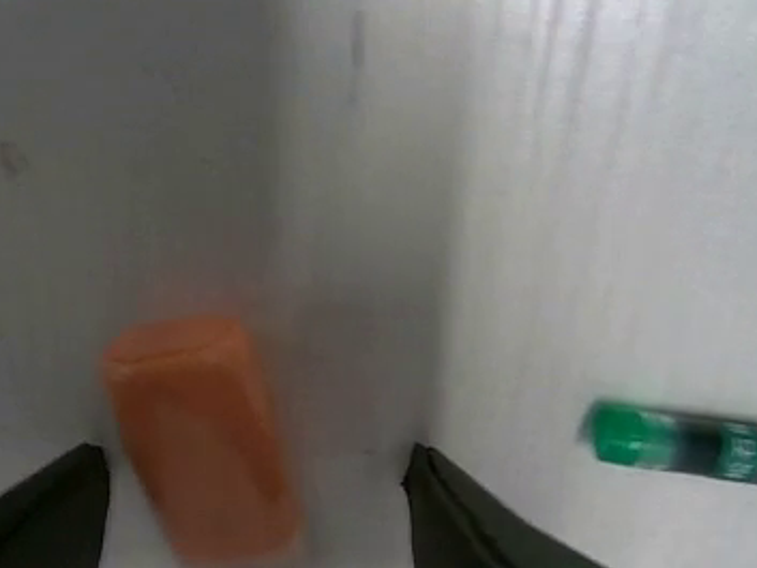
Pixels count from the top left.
Is the orange marker @ (185, 380) inside 8 centimeters of the manipulator's finger tips?
A) No B) Yes
B
